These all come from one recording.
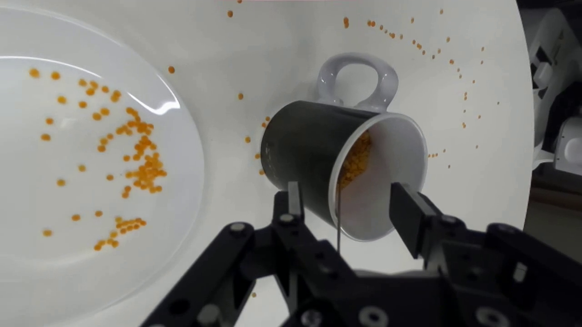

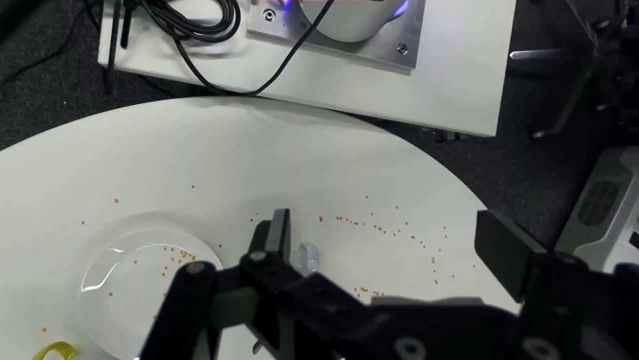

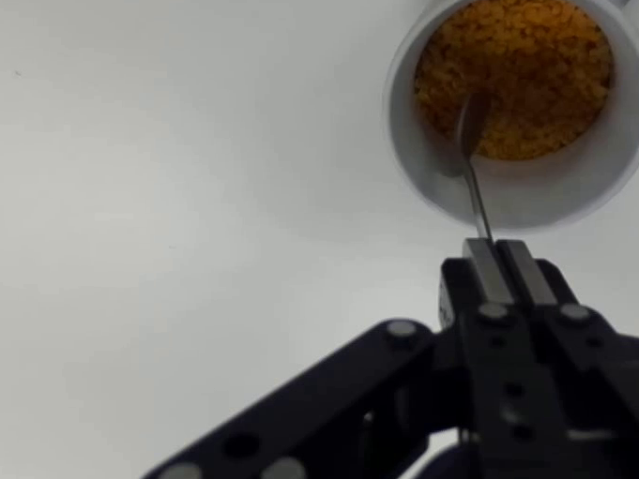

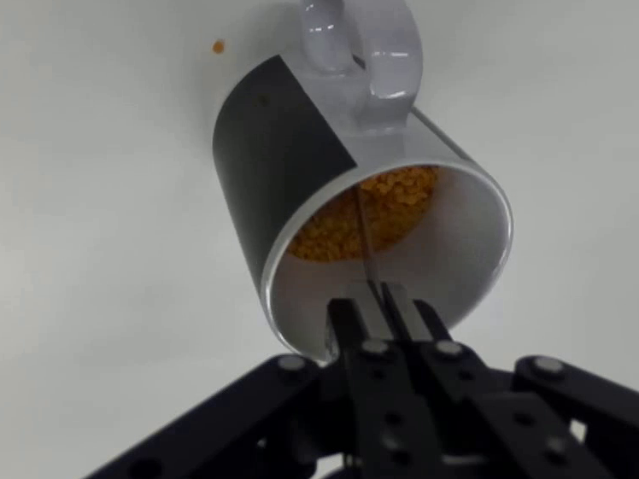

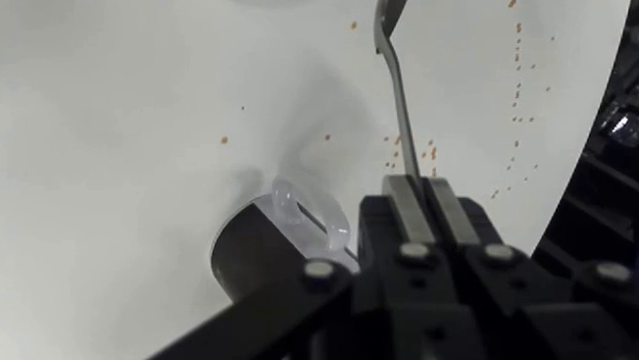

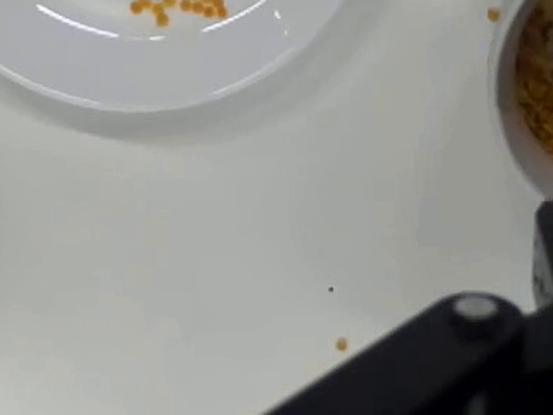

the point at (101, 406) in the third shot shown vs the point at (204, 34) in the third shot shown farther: point at (101, 406) in the third shot shown
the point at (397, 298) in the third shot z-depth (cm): 37.4
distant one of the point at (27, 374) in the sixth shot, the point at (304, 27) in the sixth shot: point at (27, 374) in the sixth shot
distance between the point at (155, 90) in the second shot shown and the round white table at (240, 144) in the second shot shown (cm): 85.7
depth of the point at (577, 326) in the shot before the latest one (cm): 10.2
